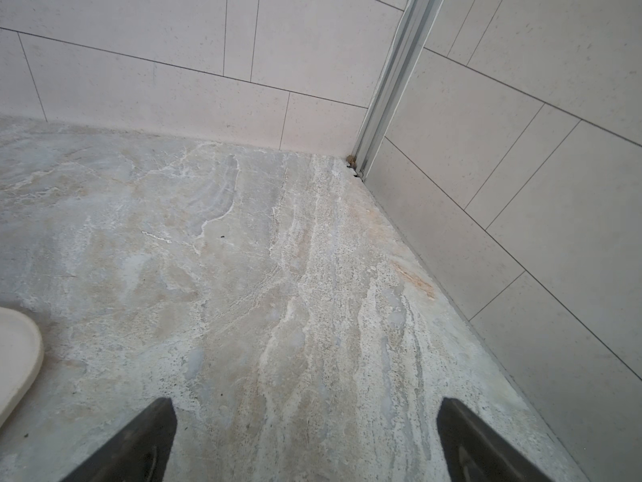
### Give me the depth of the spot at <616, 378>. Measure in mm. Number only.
238

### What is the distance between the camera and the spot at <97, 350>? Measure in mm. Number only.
153

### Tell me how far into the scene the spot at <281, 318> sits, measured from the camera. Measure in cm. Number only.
21.2

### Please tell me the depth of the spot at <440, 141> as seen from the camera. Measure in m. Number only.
0.396

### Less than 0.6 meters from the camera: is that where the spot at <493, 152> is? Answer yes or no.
yes

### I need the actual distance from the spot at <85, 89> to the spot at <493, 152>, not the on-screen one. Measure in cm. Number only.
49.8

